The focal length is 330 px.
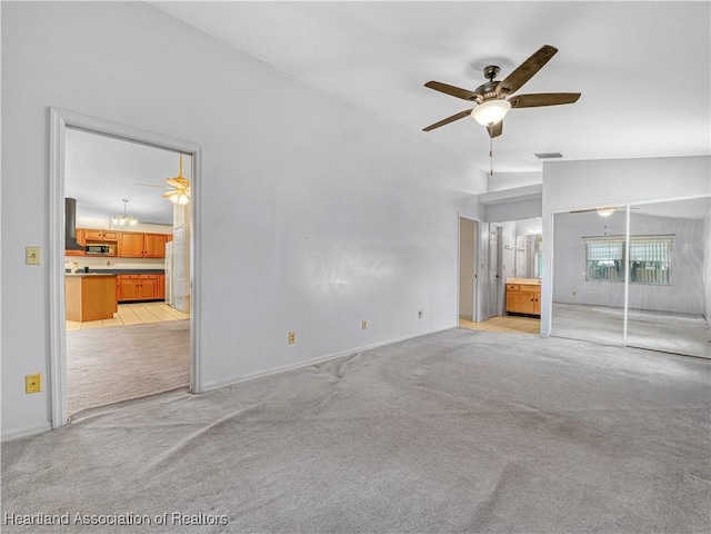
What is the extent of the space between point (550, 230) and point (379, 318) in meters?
3.34

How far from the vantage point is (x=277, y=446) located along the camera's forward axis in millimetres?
1991

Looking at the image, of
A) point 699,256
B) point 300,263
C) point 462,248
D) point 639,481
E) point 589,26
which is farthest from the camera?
point 462,248

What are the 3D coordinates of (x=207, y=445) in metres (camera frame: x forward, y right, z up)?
(1.99, -0.90, -1.09)

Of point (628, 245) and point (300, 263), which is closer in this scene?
point (300, 263)

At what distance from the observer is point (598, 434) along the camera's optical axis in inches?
86.5

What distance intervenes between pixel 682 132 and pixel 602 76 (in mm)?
1726

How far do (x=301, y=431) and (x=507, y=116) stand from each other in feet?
13.6

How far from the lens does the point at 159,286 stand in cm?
1000

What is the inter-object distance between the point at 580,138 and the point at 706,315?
281 cm

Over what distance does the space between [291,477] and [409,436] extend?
81 centimetres

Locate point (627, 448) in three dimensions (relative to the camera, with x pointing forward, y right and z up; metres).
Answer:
(2.02, 1.68, -1.12)

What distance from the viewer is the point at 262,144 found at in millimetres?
3180

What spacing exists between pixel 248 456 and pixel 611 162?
6.01m

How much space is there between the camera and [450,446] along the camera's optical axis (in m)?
2.02

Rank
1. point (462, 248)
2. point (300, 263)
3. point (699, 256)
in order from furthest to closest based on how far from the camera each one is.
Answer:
point (462, 248) > point (699, 256) > point (300, 263)

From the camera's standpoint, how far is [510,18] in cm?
244

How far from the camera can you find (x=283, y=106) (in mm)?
3348

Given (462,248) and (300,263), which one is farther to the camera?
(462,248)

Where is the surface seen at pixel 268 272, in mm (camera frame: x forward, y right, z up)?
(3234, -863, -49)

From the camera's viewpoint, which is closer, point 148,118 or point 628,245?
point 148,118

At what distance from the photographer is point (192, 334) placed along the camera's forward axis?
2.77 meters

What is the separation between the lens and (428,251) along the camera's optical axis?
17.6ft
